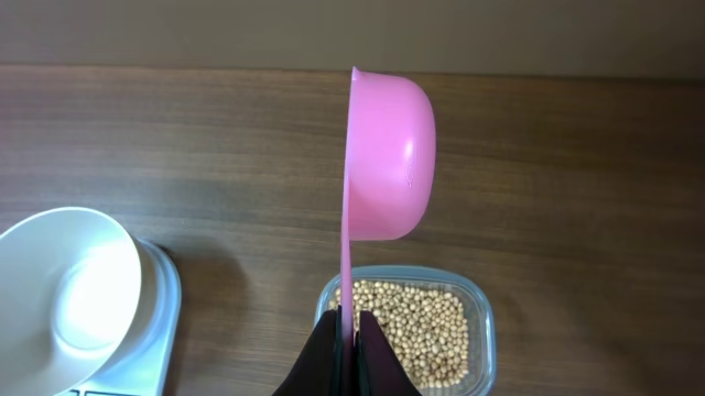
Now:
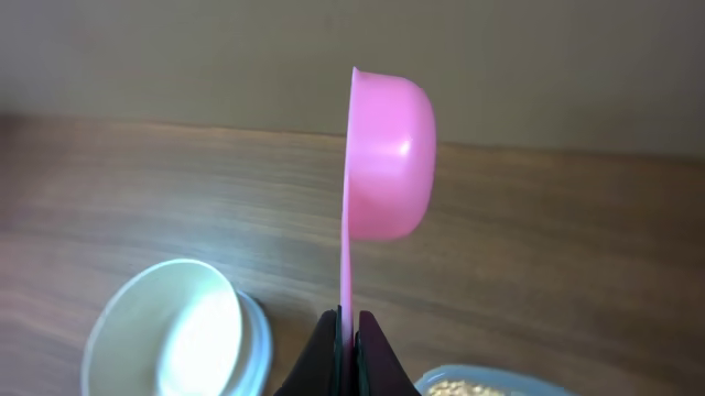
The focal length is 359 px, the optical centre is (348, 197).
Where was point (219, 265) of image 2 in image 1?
[112, 215]
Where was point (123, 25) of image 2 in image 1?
out of view
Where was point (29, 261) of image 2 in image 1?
out of view
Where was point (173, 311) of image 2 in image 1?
[62, 267]
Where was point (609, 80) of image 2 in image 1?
[477, 1]
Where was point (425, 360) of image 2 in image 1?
[334, 273]
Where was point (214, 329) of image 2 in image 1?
[114, 277]
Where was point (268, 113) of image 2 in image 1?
[146, 46]
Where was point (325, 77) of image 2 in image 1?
out of view
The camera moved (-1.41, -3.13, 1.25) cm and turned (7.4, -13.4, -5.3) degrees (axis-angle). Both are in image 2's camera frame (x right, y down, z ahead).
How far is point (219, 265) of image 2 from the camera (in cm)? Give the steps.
Same point in image 1: (112, 215)
Lens distortion: small
Corrected for the turn = (112, 215) rotated by (-7.4, 13.4, 5.3) degrees = (214, 241)
Parallax in y = 241 - 265 = -24 px
Pixels from centre = 241 - 197 = 44 px
Depth = (focal length * move down - pixels from centre * move ahead) / parallax = (359 * (-3.13) - 44 * 1.25) / (-24) = (-1123.67 - 55) / (-24) = -1178.67 / (-24) = 49.1 cm
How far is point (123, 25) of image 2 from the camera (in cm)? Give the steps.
Same point in image 1: out of view, so can't triangulate
Estimated depth: about 46.3 cm
